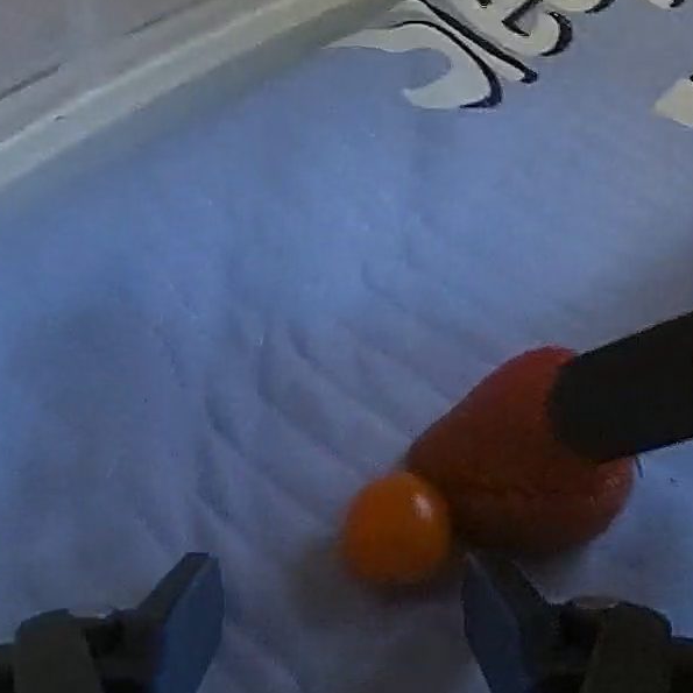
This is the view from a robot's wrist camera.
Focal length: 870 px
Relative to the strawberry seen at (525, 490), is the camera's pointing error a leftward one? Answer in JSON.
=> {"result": "yes"}
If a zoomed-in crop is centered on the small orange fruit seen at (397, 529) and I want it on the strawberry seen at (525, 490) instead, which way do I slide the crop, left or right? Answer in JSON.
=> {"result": "right"}
